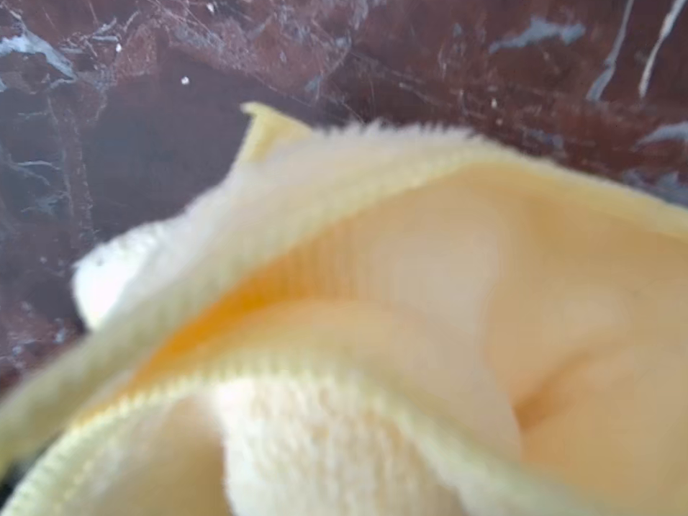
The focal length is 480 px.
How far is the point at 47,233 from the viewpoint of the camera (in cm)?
24.1

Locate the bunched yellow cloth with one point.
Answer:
(460, 391)

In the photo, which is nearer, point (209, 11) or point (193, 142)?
point (209, 11)

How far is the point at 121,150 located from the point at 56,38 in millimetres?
46

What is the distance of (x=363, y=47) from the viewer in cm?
13.3

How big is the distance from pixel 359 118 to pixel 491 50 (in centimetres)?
4.2

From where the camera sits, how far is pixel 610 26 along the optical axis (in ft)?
0.336

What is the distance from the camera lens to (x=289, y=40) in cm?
14.4

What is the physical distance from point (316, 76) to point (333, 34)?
13mm

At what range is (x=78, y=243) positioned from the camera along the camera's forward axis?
0.760ft

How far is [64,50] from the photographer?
19.2 centimetres

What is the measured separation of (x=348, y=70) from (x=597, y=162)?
7.2 centimetres

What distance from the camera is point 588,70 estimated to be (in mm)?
108

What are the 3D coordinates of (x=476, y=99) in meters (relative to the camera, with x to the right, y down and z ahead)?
(0.035, -0.039, 0.123)

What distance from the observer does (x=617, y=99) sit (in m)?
0.106

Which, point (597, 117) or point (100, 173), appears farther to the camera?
point (100, 173)

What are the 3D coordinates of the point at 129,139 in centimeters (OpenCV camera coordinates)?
(-8.1, -4.3, 19.2)
